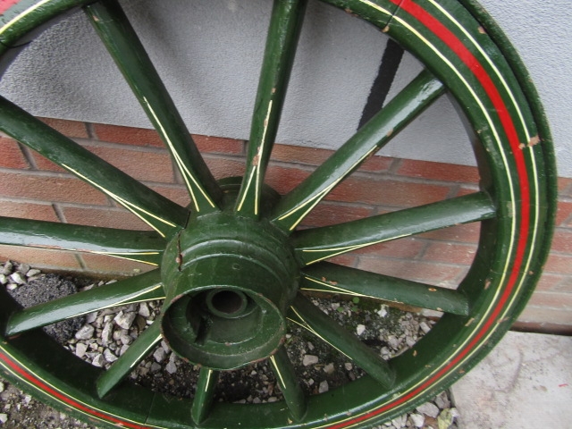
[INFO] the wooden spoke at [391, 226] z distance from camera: 1082mm
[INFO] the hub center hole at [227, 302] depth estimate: 1178mm
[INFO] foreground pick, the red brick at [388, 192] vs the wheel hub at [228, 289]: the wheel hub
